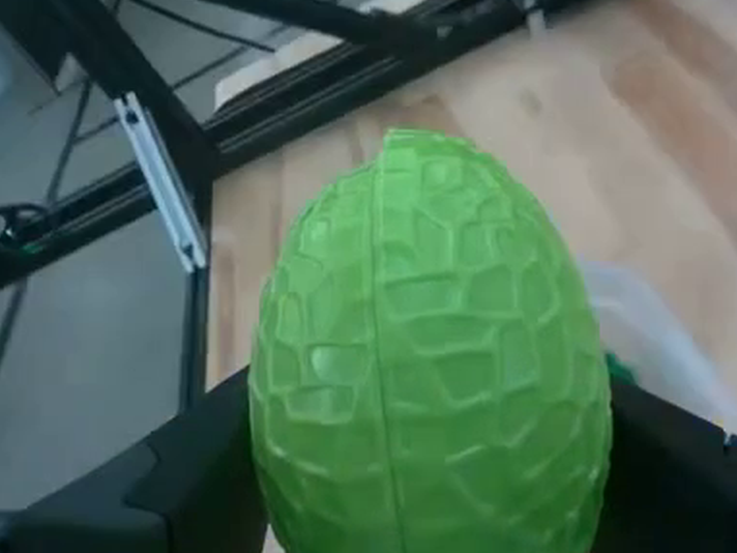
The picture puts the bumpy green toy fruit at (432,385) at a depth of 6.9cm.
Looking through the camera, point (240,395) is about 8.8cm away.
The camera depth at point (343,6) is 48.5cm.
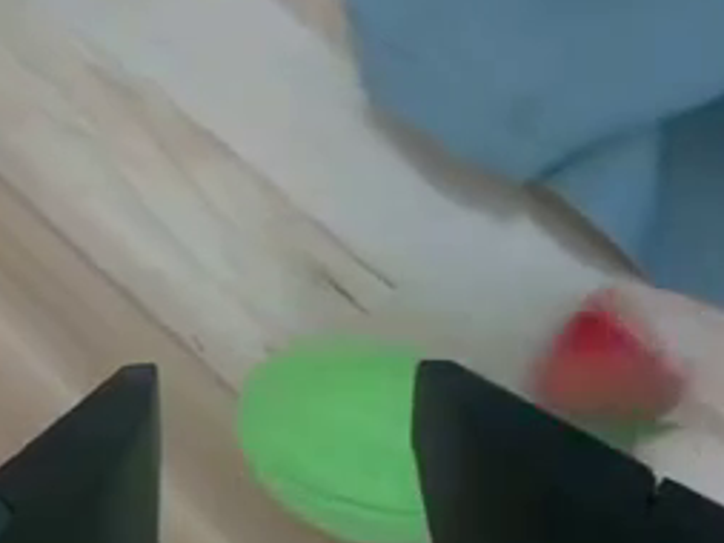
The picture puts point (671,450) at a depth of 26.2cm.
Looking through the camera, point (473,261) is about 27.1cm away.
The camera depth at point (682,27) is 22.0cm.
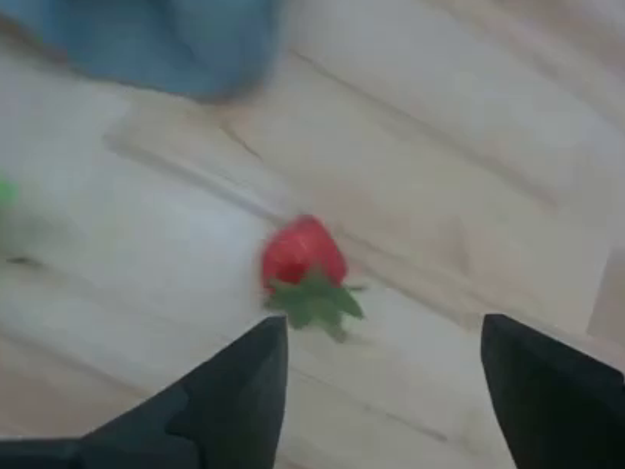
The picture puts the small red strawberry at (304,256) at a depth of 18.4cm.
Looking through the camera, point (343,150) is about 21.3cm away.
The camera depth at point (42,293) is 18.4cm.
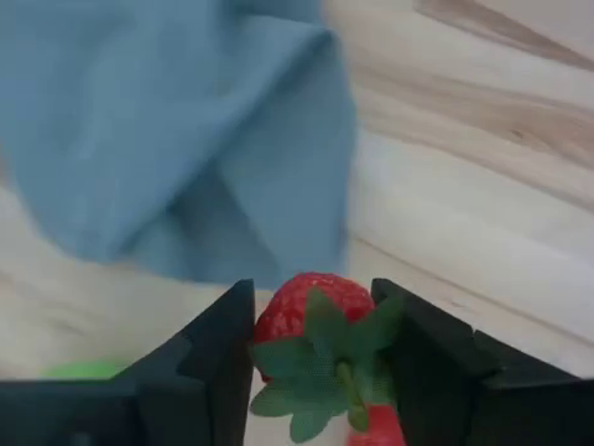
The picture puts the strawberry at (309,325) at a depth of 8.5cm.
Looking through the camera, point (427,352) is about 7.3cm away.
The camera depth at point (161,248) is 18.9cm.
